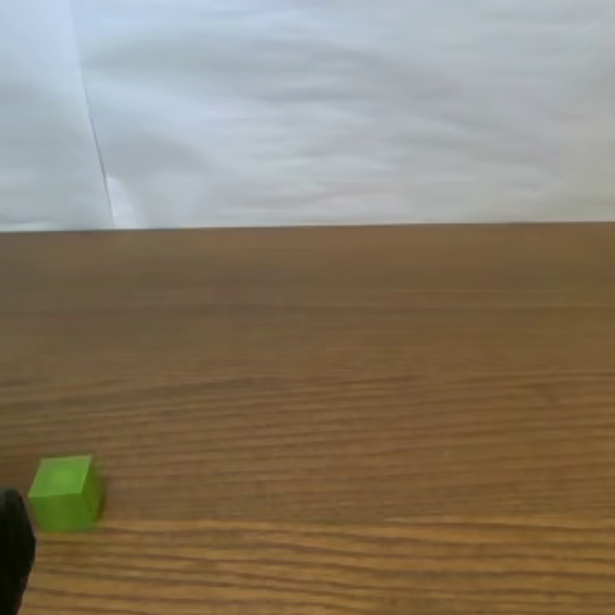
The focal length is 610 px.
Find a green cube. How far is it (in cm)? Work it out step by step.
Pixel: (65, 494)
Endpoints: (28, 493), (102, 493)
Span in the image = 102 - 28 = 74 px
Actual span ≈ 3.6 cm
Distance = focal length · actual span / span in the image = 610 · 3.6 / 74 = 29.7 cm
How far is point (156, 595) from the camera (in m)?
0.28
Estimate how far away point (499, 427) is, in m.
0.37
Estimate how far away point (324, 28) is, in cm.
53.5
